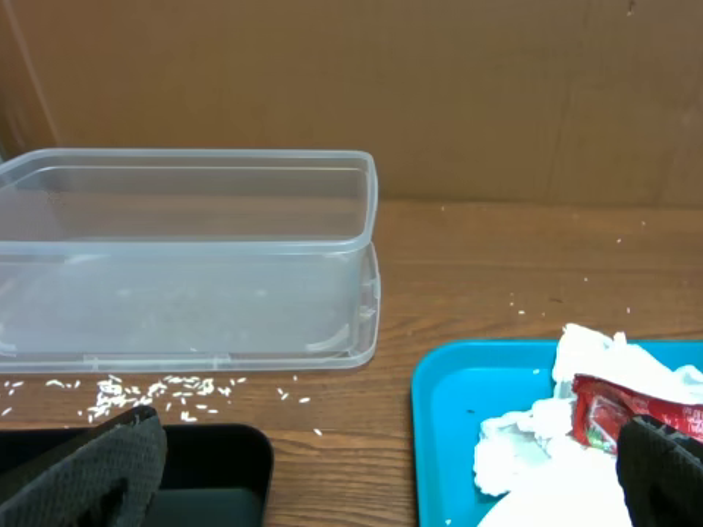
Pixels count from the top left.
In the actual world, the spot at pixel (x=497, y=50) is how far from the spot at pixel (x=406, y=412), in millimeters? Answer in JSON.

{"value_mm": 406}

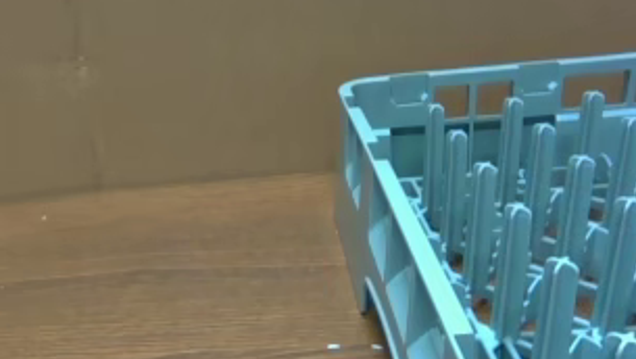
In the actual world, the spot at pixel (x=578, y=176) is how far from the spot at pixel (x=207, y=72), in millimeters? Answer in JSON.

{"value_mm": 312}

